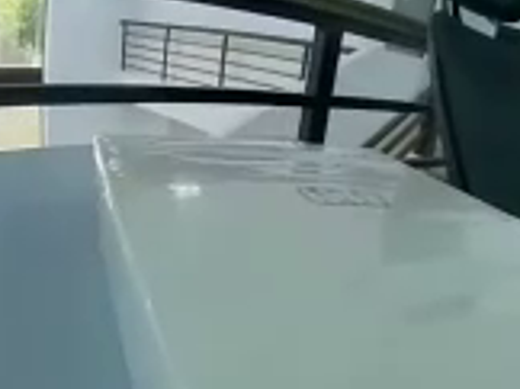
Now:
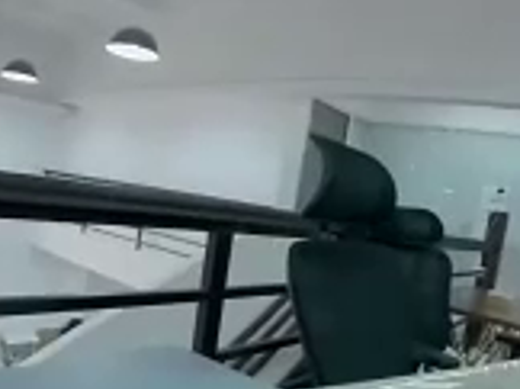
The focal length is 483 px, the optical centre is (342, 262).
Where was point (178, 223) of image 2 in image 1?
[278, 13]
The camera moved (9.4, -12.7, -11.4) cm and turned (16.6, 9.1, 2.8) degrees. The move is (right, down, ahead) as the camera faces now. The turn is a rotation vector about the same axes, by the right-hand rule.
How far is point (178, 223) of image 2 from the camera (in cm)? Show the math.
Same point in image 1: (278, 13)
Lens distortion: too large to triangulate
Depth by eye ≈ 109.5 cm
